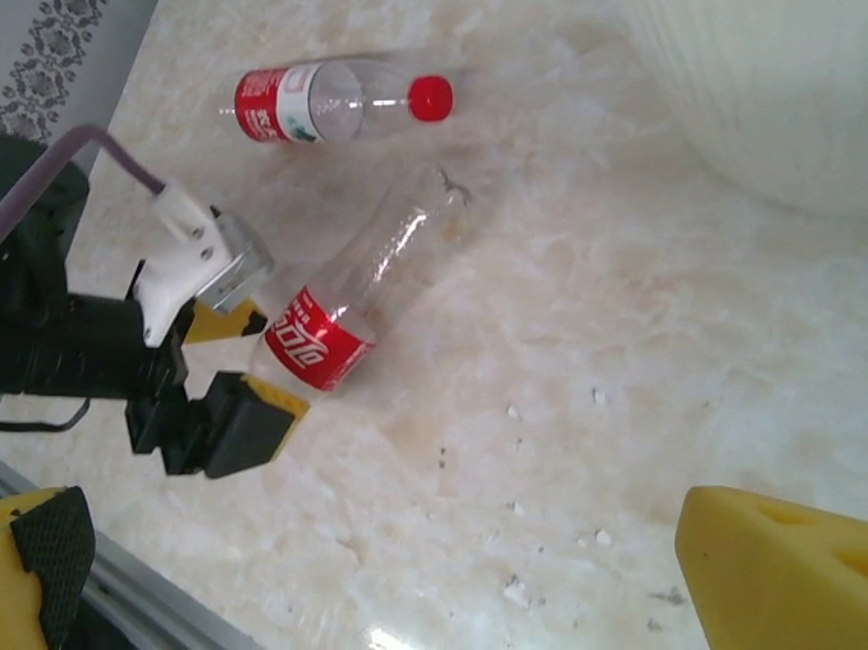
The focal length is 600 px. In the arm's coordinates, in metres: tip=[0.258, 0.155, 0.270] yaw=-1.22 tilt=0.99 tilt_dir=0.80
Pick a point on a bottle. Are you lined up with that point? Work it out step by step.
Bottle: at (338, 101)
Spot straight below the gripper: (674, 535)
Gap right in the image ≈ -0.173 m
Gap up in the image ≈ 0.309 m
Image right, in the arm's axes = (cos(yaw), sin(yaw)) = (cos(-1.22), sin(-1.22)) = (0.344, -0.939)
Image up, in the arm's axes = (-sin(yaw), cos(yaw)) = (0.939, 0.344)
Move = gap right · image right + gap up · image up = -0.173 · (0.344, -0.939) + 0.309 · (0.939, 0.344) = (0.231, 0.269) m
Goal = tip + move = (0.258, 0.155) + (0.231, 0.269) = (0.489, 0.424) m
Length of the move = √(0.231² + 0.269²) = 0.355 m
Lined up (within 0.02 m)? 0.355 ≥ 0.02, so no
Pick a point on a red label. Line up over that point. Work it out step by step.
Red label: at (305, 338)
Spot straight below the gripper: (674, 535)
Gap right in the image ≈ -0.187 m
Gap up in the image ≈ 0.118 m
Image right, in the arm's axes = (cos(yaw), sin(yaw)) = (cos(-1.22), sin(-1.22)) = (0.344, -0.939)
Image up, in the arm's axes = (-sin(yaw), cos(yaw)) = (0.939, 0.344)
Move = gap right · image right + gap up · image up = -0.187 · (0.344, -0.939) + 0.118 · (0.939, 0.344) = (0.046, 0.216) m
Goal = tip + move = (0.258, 0.155) + (0.046, 0.216) = (0.304, 0.371) m
Length of the move = √(0.046² + 0.216²) = 0.221 m
Already lined up (within 0.02 m)? 0.221 ≥ 0.02, so no
